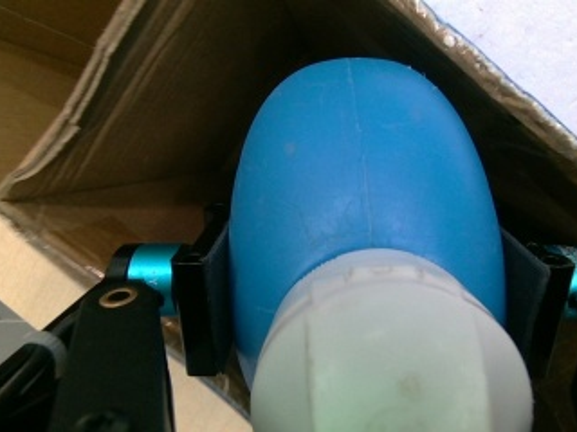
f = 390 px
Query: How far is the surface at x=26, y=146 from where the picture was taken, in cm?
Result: The camera is 12.7 centimeters from the surface at x=26, y=146.
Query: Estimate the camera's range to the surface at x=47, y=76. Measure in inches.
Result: Its depth is about 7.4 inches.
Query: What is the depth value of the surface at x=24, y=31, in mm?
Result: 195 millimeters, roughly.
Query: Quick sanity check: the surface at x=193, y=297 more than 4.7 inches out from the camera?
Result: no
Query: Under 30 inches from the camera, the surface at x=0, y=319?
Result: no
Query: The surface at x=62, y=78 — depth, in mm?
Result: About 199 millimeters from the camera.
